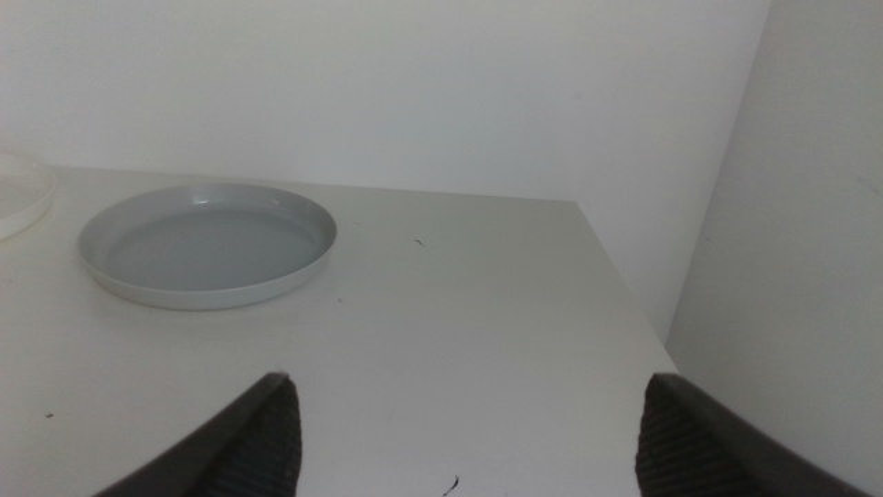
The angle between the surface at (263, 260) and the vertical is 89°.
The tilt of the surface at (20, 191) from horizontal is 4°.
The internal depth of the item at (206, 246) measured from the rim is 17 mm.
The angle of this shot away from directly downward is 63°.
